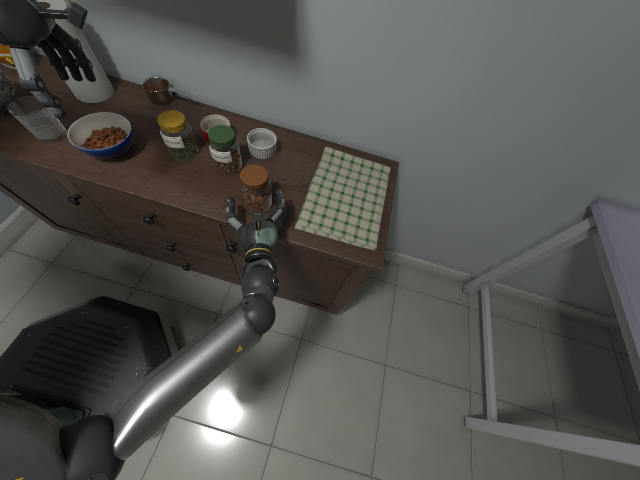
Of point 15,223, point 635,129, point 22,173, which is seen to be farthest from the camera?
point 15,223

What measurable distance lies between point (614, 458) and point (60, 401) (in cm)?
148.3

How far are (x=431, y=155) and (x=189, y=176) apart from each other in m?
0.75

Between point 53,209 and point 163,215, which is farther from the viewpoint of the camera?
point 53,209

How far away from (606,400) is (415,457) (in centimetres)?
102.3

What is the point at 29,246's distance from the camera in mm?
1252

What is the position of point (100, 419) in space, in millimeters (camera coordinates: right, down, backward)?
(-292, 239, -353)

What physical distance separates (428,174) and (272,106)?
1.890 ft

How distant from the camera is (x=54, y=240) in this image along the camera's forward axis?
4.205 feet

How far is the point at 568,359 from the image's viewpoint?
1.35m

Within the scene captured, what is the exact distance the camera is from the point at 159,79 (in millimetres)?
881

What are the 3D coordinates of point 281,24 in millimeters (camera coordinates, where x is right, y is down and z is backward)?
(-96, -537, -661)

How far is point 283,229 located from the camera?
28.52 inches

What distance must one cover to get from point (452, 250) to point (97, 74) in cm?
149.5

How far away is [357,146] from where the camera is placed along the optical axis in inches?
35.76

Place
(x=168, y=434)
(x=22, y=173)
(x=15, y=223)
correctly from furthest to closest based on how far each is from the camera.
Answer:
(x=15, y=223), (x=168, y=434), (x=22, y=173)

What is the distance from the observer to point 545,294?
54.29 inches

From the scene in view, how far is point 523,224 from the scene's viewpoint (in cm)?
101.1

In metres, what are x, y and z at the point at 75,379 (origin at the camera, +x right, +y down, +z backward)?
(-0.765, 0.436, -0.831)

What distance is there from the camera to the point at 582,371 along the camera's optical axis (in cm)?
133.0

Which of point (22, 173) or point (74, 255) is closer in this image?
point (22, 173)

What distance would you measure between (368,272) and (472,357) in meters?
0.92

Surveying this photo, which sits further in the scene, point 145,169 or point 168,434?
point 168,434
